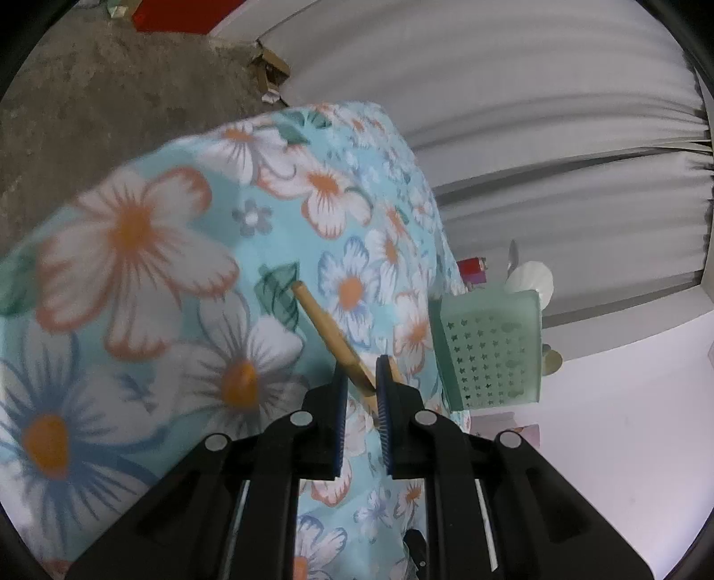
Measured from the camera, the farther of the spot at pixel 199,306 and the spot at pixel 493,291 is the spot at pixel 493,291.
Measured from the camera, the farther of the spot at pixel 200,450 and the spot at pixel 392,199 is the spot at pixel 392,199.
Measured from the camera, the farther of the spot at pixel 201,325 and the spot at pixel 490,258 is the spot at pixel 490,258.
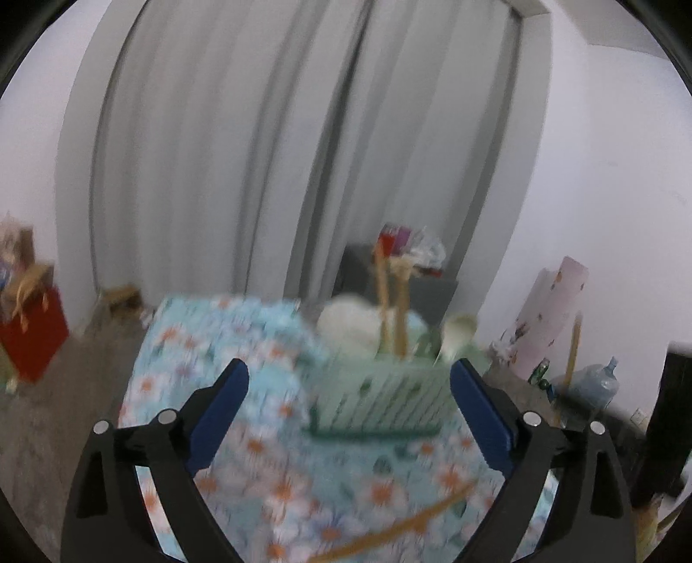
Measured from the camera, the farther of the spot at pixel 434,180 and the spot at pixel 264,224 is the spot at pixel 434,180.
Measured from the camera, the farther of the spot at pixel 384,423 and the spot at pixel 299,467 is the spot at pixel 384,423.
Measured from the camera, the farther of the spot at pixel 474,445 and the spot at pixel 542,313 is the spot at pixel 542,313.
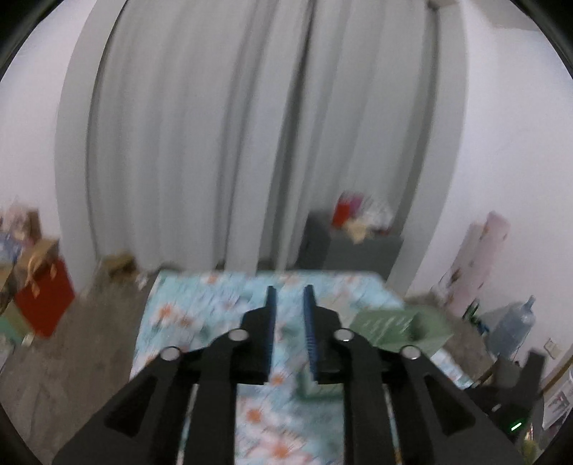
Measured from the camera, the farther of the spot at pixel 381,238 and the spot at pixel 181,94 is the spot at pixel 381,238.
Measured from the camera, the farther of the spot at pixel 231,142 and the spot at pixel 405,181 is the spot at pixel 405,181.
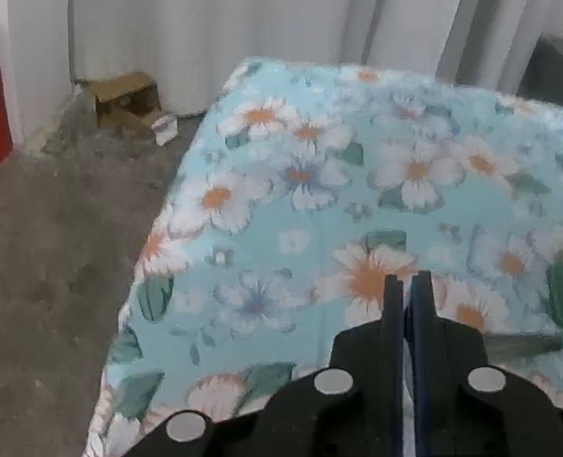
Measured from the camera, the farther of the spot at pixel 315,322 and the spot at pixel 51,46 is the spot at pixel 51,46.
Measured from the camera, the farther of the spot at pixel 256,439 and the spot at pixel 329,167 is the spot at pixel 329,167.
